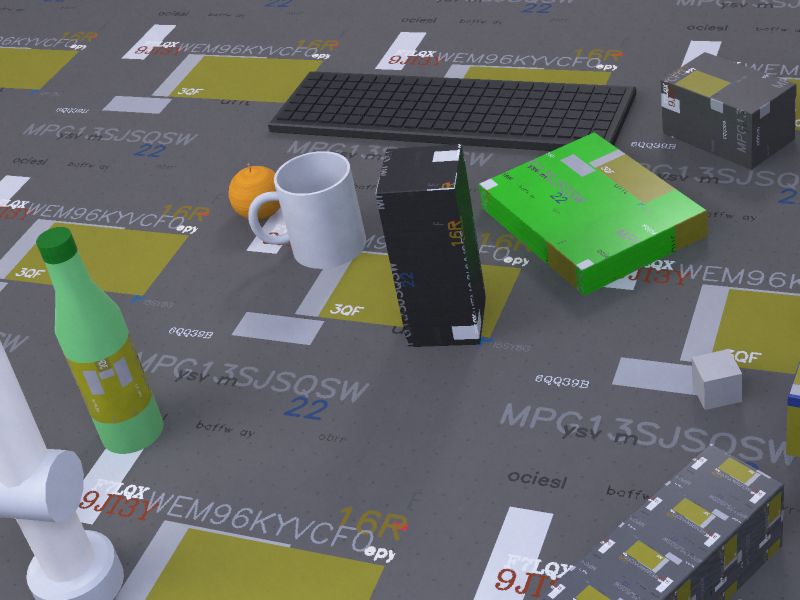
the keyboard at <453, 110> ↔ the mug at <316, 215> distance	1.0 ft
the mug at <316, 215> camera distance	4.4 ft
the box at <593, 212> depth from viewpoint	4.4 ft
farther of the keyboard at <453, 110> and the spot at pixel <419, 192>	The keyboard at <453, 110>
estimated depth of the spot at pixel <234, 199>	4.8 ft
